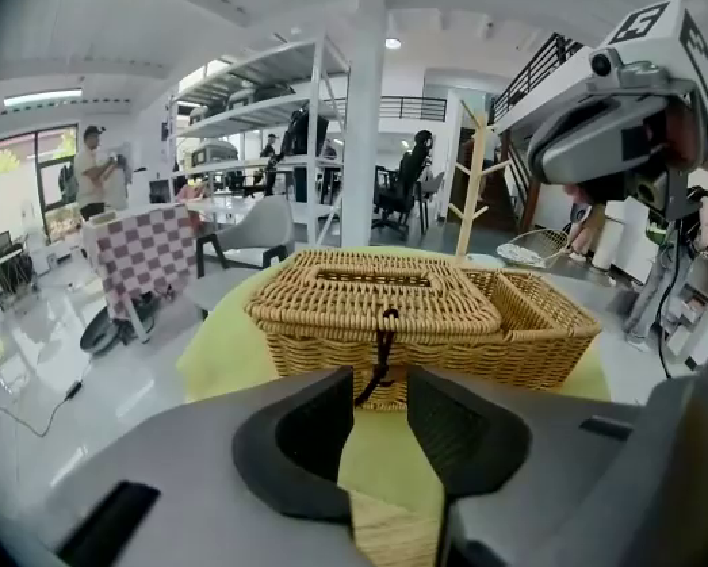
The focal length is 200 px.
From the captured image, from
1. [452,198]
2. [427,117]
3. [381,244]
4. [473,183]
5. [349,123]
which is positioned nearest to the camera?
[473,183]

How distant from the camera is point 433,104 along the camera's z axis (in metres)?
4.61

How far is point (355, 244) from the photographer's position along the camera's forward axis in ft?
6.10

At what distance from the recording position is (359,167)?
1.52 m

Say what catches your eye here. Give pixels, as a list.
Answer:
- slotted lid [371, 292]

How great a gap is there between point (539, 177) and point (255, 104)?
1804 mm

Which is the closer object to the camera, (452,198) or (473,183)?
(473,183)

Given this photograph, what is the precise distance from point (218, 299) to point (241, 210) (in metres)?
1.11

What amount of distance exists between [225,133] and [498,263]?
3.02 meters

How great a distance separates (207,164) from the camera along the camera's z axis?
1.50 m

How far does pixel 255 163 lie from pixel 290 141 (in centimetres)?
39.7

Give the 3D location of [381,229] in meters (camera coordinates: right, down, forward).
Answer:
(0.319, -0.651, 2.368)

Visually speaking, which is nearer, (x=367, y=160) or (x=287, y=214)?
(x=287, y=214)

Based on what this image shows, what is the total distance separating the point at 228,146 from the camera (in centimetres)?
158.4

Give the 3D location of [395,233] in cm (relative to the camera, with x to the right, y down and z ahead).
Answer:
(47.8, -57.7, 225.7)

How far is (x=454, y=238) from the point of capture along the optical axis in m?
2.24

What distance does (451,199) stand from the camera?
300.0 centimetres

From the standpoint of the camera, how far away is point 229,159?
1.66 metres
